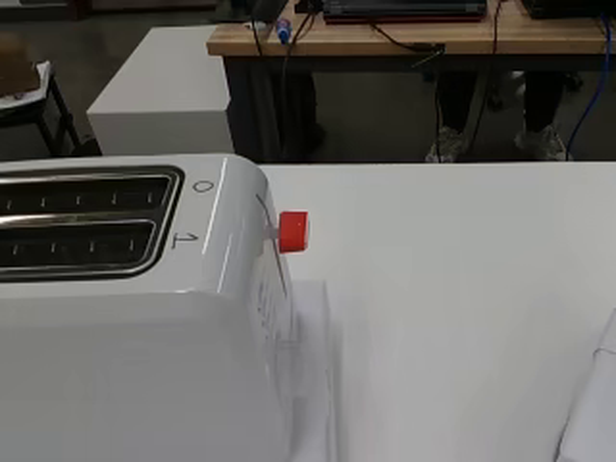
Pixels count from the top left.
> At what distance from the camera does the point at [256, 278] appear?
Approximately 35.2 centimetres.
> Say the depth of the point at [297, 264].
Approximately 64.3 centimetres.
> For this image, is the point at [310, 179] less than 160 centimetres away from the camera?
Yes.
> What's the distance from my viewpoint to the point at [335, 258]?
Approximately 64.6 centimetres.
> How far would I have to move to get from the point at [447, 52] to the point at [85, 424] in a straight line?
Approximately 86.5 centimetres.
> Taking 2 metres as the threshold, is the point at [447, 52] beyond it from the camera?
No.
